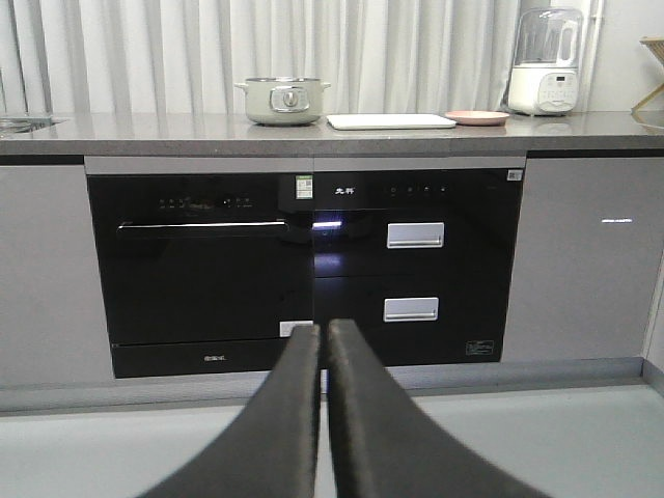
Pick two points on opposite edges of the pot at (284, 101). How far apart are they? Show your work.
Physical size ≈ 23.3 cm
Opposite edges: (245, 101), (321, 101)
Size in pixels = 321 - 245 = 76 px
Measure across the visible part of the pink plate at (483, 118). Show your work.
Physical size ≈ 17.1 cm
Opposite edges: (448, 118), (505, 118)
Size in pixels = 505 - 448 = 57 px
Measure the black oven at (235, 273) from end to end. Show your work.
Physical size ≈ 58.7 cm
Opposite edges: (100, 276), (312, 272)
Size in pixels = sqrt((312 - 100)^2 + (276 - 272)^2) = 212 px
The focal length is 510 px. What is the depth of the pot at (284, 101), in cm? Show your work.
Distance from the camera = focal length * physical size / size in pixels = 510 * 23.3 / 76 = 156.4 cm
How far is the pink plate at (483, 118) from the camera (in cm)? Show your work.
Distance from the camera = focal length * physical size / size in pixels = 510 * 17.1 / 57 = 153.0 cm
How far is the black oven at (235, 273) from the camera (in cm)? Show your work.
Distance from the camera = focal length * physical size / size in pixels = 510 * 58.7 / 212 = 141.2 cm
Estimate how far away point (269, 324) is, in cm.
153.2
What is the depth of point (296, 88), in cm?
152.4
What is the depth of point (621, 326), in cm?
164.0
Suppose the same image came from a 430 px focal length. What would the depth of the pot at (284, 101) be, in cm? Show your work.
Distance from the camera = focal length * physical size / size in pixels = 430 * 23.3 / 76 = 131.8 cm
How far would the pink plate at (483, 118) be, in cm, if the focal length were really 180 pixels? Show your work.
Distance from the camera = focal length * physical size / size in pixels = 180 * 17.1 / 57 = 54.0 cm
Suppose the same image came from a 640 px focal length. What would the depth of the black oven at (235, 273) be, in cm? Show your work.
Distance from the camera = focal length * physical size / size in pixels = 640 * 58.7 / 212 = 177.2 cm
